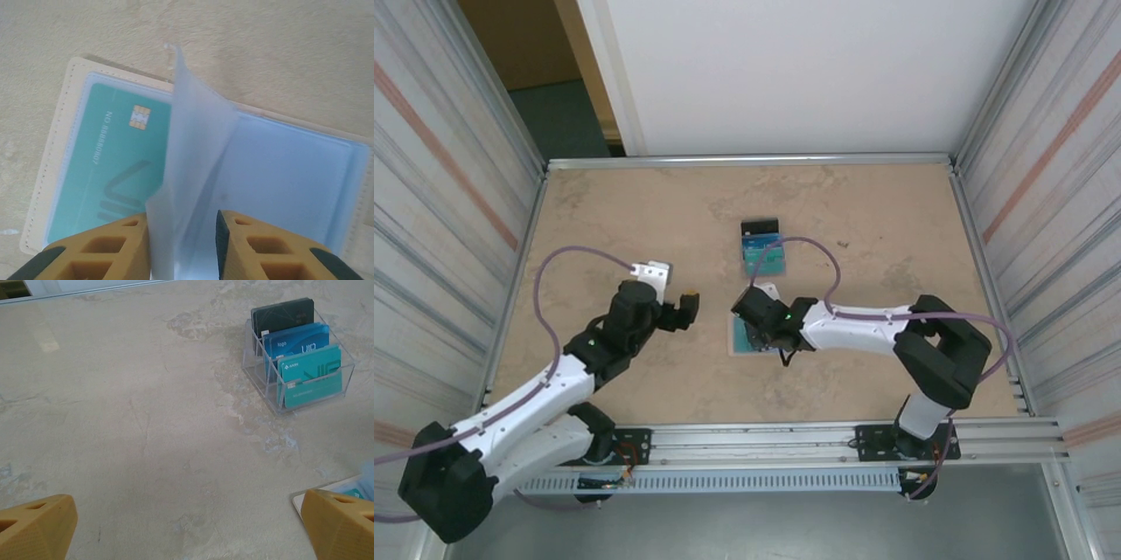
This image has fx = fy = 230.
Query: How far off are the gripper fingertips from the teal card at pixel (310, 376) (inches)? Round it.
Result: Approx. 10 inches
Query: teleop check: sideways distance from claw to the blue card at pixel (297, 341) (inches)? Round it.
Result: 5 inches to the right
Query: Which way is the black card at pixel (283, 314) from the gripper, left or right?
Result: Right
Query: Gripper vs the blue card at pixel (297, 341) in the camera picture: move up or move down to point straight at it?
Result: Up
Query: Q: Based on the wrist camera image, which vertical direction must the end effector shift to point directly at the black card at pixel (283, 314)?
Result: Up
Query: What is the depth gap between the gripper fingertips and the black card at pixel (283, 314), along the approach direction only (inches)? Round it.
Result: Approx. 10 inches
